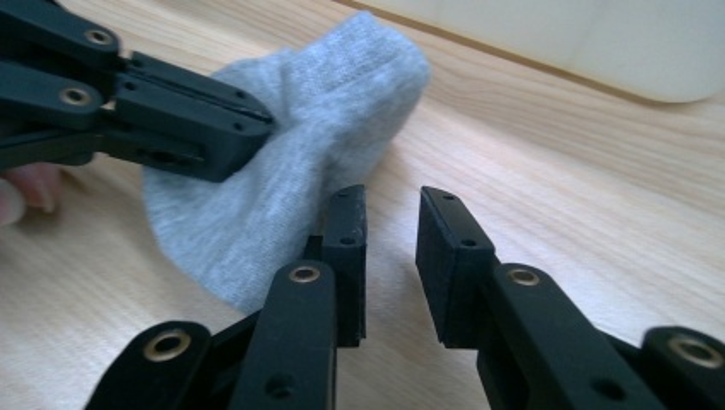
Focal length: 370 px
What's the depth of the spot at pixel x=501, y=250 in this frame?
4.7 inches
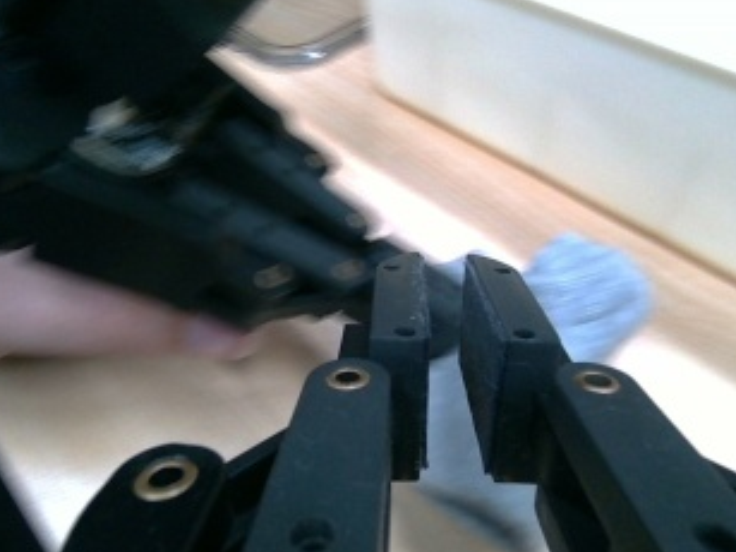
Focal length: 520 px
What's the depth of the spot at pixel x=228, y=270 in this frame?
4.6 inches
